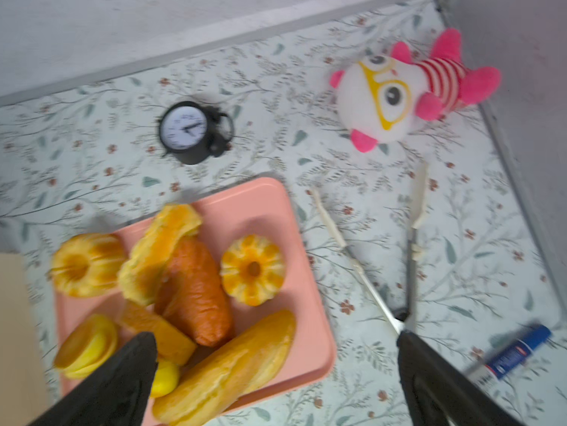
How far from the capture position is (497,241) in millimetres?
352

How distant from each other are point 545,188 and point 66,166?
0.78m

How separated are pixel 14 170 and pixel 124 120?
0.22 metres

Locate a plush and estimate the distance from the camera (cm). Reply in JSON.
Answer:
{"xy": [400, 96], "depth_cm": 31.8}

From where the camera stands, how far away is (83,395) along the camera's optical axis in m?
0.07

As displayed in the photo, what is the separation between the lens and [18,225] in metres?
0.42

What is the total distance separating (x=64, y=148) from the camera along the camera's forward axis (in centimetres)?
44.5

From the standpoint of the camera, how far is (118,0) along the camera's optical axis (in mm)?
395

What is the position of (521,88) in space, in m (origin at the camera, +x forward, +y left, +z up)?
(0.383, -0.361, 0.176)

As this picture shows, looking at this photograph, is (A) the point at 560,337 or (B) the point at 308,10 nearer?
(A) the point at 560,337

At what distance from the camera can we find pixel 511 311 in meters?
0.33

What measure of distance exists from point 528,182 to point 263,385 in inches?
18.97

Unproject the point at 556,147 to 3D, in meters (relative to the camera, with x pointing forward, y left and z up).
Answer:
(0.355, -0.378, 0.085)

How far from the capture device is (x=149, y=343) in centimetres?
9.2

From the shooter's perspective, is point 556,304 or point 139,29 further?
point 139,29

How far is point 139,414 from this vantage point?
3.36 inches

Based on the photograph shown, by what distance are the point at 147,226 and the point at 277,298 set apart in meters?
0.23

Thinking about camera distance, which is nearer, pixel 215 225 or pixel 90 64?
pixel 215 225
